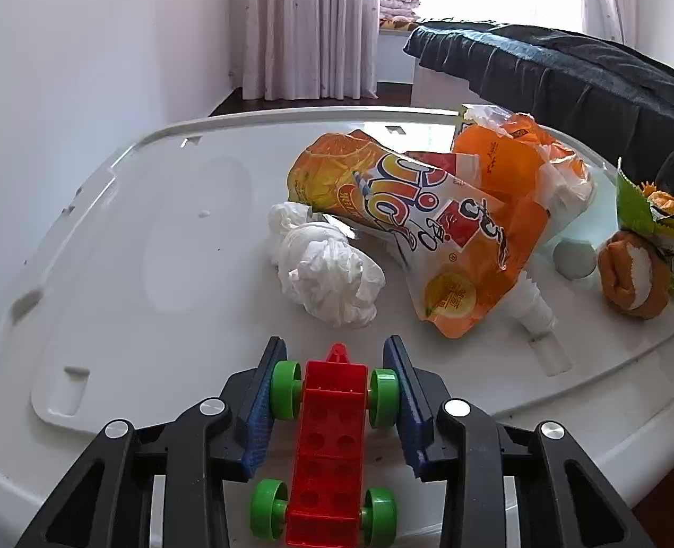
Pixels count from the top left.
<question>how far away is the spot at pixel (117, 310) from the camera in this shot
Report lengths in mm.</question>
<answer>144 mm.</answer>
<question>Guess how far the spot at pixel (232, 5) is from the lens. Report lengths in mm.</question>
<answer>1375 mm.</answer>
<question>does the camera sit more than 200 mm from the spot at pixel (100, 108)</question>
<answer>Yes.</answer>
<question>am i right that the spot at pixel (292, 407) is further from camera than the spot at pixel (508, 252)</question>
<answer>No.</answer>
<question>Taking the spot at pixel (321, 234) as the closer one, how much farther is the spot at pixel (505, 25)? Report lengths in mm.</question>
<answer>512 mm.</answer>
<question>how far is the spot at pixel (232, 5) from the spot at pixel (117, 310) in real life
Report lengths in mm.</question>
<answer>2094 mm.</answer>
